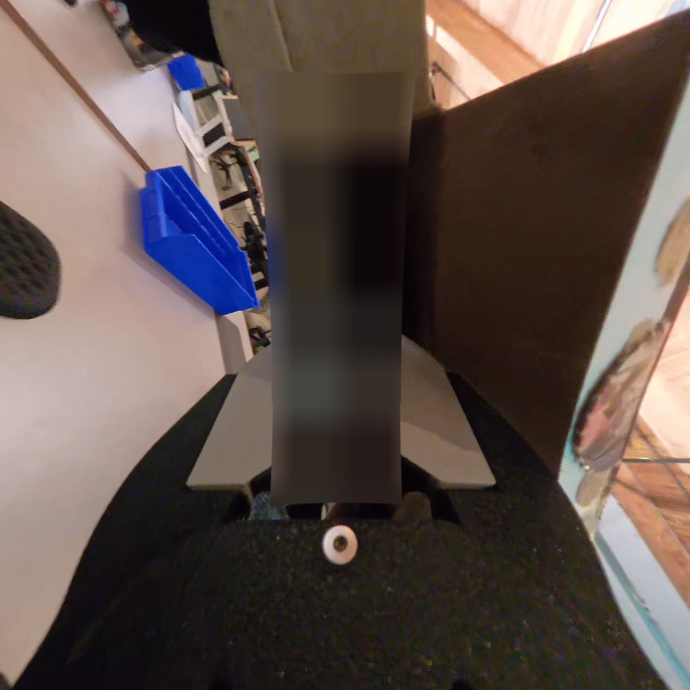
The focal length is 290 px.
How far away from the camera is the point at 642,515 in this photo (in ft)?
10.70

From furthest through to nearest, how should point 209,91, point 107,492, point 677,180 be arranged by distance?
1. point 209,91
2. point 107,492
3. point 677,180

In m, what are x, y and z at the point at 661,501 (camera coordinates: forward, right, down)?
(3.131, 3.422, 1.689)

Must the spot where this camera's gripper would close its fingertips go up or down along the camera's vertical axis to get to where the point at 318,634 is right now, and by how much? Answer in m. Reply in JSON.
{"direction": "down", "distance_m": 0.050}

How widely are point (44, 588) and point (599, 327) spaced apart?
38.9cm

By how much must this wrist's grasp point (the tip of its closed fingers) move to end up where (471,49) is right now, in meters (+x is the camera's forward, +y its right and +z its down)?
(2.598, 1.197, -2.790)

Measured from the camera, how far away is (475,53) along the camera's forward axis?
2713 mm

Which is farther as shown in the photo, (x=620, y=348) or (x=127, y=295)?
(x=127, y=295)

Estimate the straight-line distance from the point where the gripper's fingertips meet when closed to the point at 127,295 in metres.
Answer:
0.46

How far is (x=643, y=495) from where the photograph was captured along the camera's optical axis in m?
3.29

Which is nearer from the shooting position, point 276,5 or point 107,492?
point 276,5

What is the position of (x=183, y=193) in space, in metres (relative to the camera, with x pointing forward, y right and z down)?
(0.659, -0.368, -0.345)

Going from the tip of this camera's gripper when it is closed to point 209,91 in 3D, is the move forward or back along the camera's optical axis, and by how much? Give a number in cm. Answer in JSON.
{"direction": "forward", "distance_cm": 382.4}

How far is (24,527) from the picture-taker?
9.05 inches

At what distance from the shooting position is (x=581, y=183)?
6.4 cm

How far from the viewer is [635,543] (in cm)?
361.2

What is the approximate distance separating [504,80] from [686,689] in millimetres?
6475

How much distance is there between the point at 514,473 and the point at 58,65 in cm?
84.4

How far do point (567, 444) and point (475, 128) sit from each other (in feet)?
0.30

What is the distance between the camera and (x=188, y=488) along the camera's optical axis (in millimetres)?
62

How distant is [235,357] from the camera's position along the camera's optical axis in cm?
75.9

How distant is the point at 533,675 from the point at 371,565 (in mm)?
23

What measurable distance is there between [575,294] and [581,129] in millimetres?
35

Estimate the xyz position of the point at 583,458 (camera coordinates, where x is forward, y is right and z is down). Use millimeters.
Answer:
(81, 67, 32)

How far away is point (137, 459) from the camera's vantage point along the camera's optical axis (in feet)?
1.16

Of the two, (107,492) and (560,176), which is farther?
(107,492)

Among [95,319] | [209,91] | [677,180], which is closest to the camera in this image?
[677,180]
